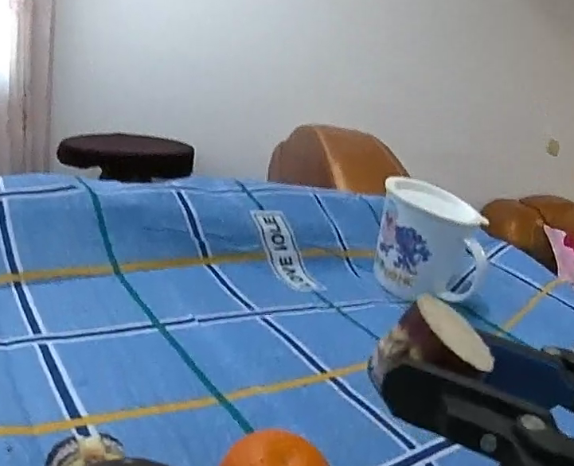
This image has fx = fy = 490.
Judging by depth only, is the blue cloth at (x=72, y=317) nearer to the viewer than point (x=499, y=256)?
Yes
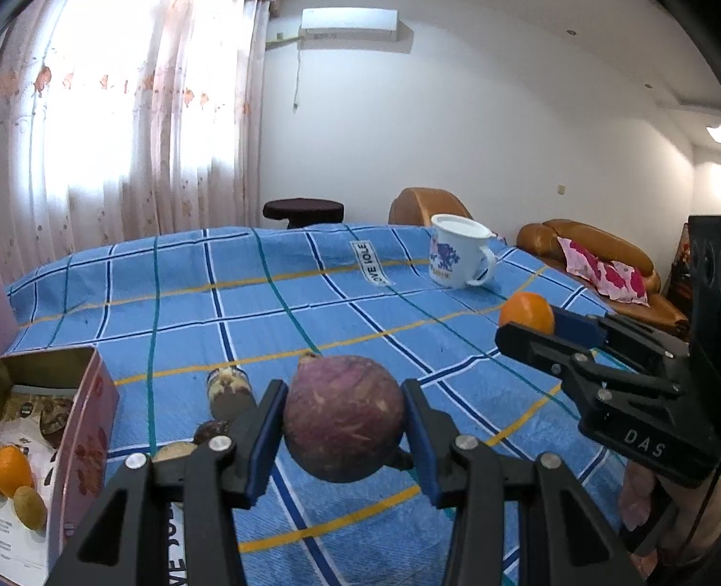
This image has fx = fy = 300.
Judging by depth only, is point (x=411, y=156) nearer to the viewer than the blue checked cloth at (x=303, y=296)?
No
